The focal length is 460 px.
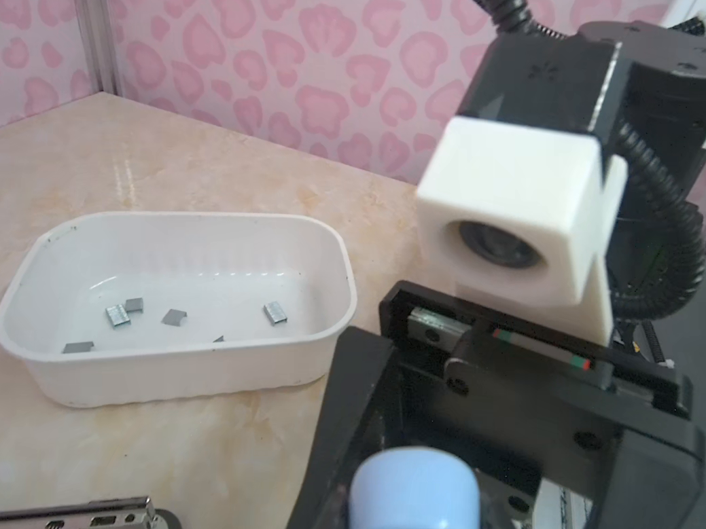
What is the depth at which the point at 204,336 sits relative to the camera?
1.386 feet

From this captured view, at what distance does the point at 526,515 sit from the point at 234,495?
0.228 m

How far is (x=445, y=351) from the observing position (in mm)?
159

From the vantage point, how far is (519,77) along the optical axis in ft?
0.277

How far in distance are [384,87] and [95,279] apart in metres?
0.467

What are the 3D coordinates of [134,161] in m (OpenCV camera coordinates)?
(-0.284, -0.128, 0.647)

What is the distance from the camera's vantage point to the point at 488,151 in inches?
3.29

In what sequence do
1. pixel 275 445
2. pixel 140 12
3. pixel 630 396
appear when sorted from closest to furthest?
pixel 630 396 → pixel 275 445 → pixel 140 12

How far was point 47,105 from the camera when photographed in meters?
0.772

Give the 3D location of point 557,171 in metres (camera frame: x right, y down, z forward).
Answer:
(0.036, -0.015, 0.075)

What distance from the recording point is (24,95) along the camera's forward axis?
0.732 metres

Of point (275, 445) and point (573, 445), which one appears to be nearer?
point (573, 445)

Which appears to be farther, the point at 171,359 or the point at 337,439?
the point at 171,359

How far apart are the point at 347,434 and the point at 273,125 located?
2.388 ft

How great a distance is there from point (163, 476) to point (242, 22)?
0.626 m

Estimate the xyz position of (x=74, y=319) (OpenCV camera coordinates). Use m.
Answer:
(-0.231, 0.043, 0.421)

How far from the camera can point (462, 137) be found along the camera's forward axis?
8.8 cm

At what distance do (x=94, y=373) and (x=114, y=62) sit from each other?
668 mm

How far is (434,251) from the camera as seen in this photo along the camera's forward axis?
0.367ft

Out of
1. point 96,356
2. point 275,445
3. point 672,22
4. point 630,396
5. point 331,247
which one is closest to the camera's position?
point 630,396

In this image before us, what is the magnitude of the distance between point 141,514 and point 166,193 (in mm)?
400

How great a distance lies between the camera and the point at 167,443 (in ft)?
1.138

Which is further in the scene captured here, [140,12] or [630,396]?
[140,12]
